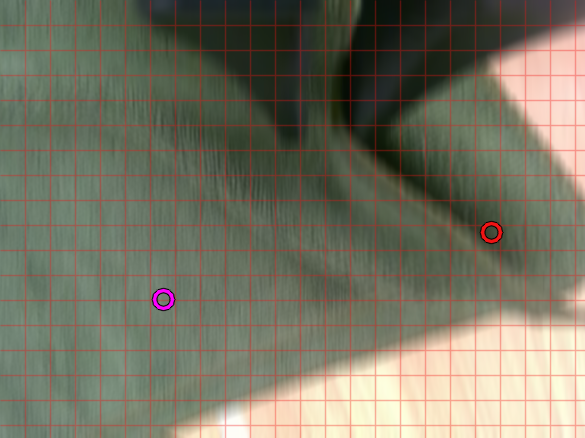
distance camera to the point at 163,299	17 centimeters
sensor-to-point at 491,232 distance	13 centimeters
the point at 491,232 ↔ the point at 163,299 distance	13 centimeters
